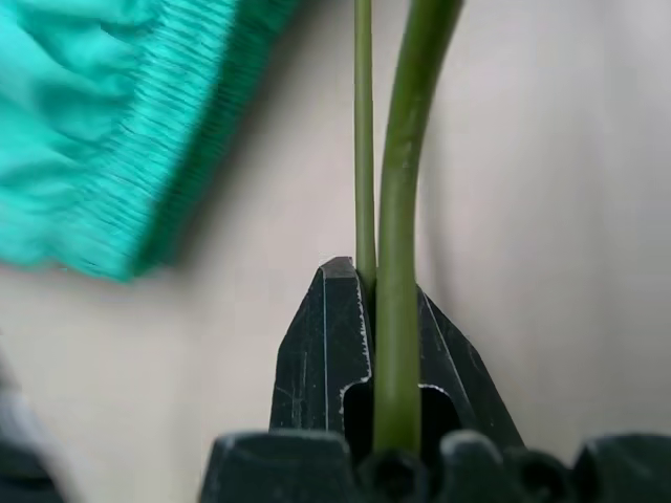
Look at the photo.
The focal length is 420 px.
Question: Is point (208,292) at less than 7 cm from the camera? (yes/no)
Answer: No

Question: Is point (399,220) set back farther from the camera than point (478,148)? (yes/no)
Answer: No

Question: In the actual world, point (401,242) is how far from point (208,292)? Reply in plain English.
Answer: Roughly 9.1 cm in a straight line.

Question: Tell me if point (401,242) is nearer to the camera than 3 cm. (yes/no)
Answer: No

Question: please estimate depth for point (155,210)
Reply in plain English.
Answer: Close to 12.0 cm.

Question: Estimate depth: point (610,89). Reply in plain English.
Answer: About 10.8 cm from the camera.

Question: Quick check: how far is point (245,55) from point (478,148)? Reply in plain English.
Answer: About 7.1 cm apart.

